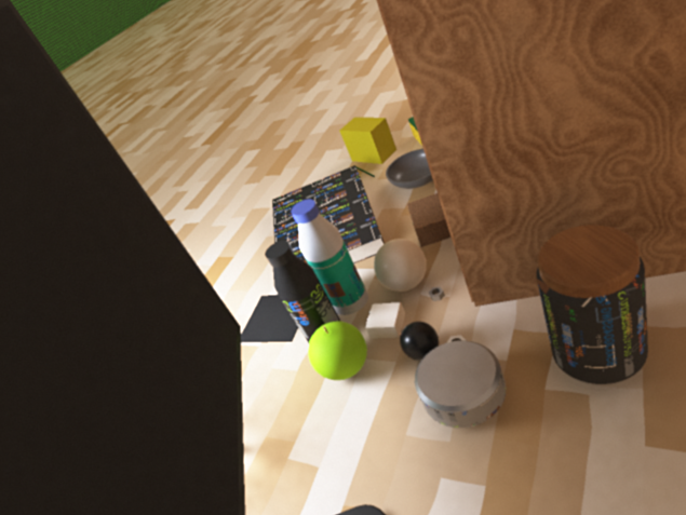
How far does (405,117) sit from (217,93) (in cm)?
86.1

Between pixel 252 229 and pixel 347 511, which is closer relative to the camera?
pixel 347 511

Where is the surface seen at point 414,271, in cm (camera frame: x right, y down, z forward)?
(8.7, 1.7, 64.6)

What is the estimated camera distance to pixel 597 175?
49.3 centimetres

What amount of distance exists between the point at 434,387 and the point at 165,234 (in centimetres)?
28.7

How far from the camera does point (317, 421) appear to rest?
0.580 m

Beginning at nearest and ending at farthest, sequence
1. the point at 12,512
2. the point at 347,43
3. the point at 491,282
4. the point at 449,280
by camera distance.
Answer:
the point at 12,512 < the point at 491,282 < the point at 449,280 < the point at 347,43

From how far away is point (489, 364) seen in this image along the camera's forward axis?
0.511m

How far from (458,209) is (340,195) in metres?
0.365

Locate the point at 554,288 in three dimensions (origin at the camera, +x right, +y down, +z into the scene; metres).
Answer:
(0.175, 0.026, 0.441)

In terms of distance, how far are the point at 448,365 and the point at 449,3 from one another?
32.6 cm

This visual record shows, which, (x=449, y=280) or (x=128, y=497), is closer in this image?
(x=128, y=497)

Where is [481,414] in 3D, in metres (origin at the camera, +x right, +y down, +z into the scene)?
(0.128, 0.146, 0.495)

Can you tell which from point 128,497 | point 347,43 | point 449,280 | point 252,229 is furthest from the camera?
point 347,43

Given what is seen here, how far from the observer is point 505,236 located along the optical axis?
551 mm

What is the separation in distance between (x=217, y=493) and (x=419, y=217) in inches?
18.67

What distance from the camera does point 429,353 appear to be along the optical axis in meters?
0.548

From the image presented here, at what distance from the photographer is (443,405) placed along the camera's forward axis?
49.6 centimetres

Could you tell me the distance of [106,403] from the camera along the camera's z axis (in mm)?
283

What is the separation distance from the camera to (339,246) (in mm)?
639

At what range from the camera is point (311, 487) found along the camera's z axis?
1.712ft

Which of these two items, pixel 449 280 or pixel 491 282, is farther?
pixel 449 280

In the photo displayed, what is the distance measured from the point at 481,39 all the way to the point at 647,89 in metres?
0.144
